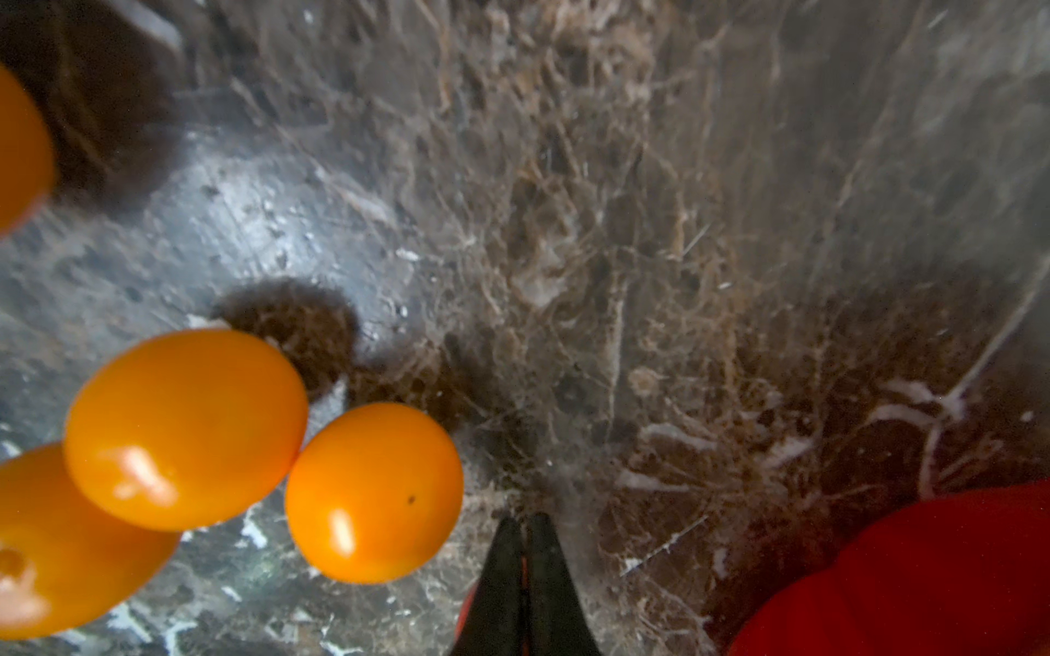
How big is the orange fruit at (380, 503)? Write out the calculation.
Real size ≈ 3.1 cm
Opposite edges: (330, 423), (420, 566)
Size in pixels = √((420 - 330)² + (566 - 423)²) = 169 px
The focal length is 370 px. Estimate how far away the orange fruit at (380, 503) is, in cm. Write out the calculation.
Depth = focal length · real size / size in pixels = 370 · 3.1 / 169 = 6.8 cm
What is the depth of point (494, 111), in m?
0.066
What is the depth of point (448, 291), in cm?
7.9
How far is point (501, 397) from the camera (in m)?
0.091
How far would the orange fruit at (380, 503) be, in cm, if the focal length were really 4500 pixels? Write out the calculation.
Depth = focal length · real size / size in pixels = 4500 · 3.1 / 169 = 82.5 cm
